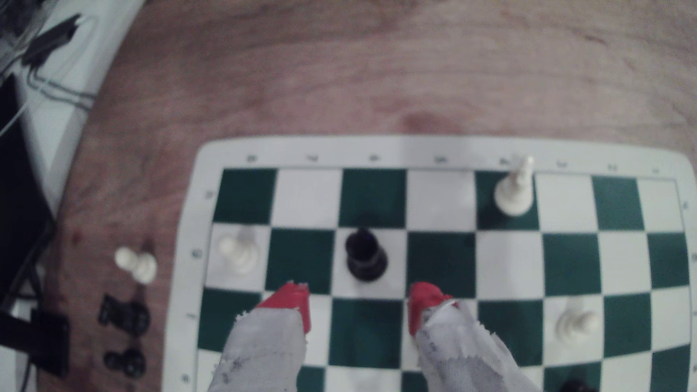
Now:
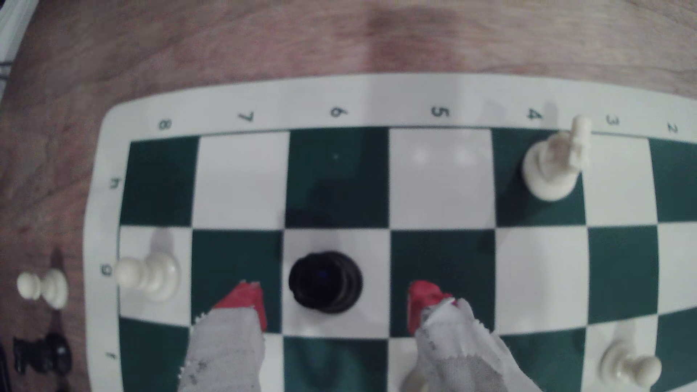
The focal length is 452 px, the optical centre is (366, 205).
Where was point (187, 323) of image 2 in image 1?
[261, 292]
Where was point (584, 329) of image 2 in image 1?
[541, 300]
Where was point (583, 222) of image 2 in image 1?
[537, 228]
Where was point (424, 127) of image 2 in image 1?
[430, 170]
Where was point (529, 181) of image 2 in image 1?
[499, 203]
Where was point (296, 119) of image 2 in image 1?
[347, 161]
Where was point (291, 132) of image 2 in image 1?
[343, 169]
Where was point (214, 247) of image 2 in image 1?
[286, 240]
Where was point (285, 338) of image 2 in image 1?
[334, 298]
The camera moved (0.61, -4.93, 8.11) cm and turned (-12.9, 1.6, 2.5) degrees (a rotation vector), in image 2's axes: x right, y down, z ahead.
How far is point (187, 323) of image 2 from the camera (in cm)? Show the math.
In image 1: (261, 292)
Lens distortion: too large to triangulate
Estimated depth ≈ 15.4 cm
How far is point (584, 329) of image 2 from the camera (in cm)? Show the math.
In image 1: (541, 300)
Lens distortion: too large to triangulate
Estimated depth ≈ 14.3 cm
